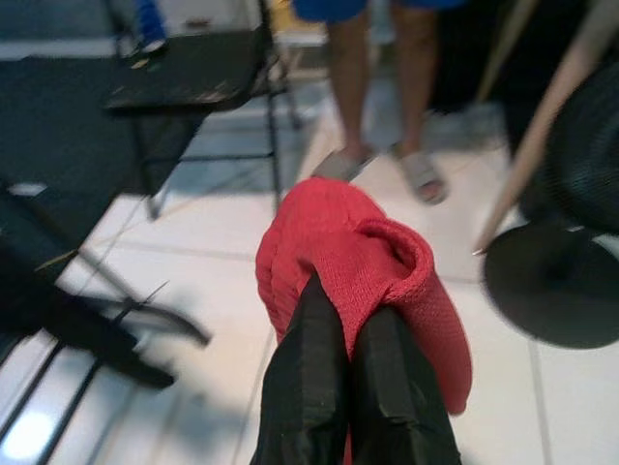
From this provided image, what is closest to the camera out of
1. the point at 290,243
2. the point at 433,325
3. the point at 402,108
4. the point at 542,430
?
the point at 433,325

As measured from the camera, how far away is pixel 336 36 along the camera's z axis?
0.888 m

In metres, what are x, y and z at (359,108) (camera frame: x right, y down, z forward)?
(0.124, -0.334, 1.056)

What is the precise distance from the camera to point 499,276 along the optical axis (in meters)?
0.972

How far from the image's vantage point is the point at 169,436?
83.6 centimetres

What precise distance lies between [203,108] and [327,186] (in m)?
0.836

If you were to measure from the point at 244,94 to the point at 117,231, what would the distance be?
64.0 cm

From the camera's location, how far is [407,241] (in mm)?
84

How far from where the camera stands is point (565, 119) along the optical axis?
61.0 cm

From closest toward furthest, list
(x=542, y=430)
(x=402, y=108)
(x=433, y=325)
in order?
(x=433, y=325) → (x=542, y=430) → (x=402, y=108)

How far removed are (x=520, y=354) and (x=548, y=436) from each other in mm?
161

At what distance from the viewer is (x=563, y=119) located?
2.015ft

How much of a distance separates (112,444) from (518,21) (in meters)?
1.451

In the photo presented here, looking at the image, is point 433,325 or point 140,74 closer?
point 433,325

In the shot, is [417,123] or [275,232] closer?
[275,232]

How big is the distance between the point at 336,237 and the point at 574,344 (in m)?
0.975

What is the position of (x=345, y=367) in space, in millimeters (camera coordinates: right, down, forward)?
(5, 22, 64)

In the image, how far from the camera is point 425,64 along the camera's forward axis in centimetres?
95.0

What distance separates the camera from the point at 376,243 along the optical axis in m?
0.087

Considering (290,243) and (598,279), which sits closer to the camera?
(290,243)

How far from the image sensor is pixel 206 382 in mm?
895

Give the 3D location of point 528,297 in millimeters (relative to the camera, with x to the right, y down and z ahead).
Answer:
(511, 154, 932)
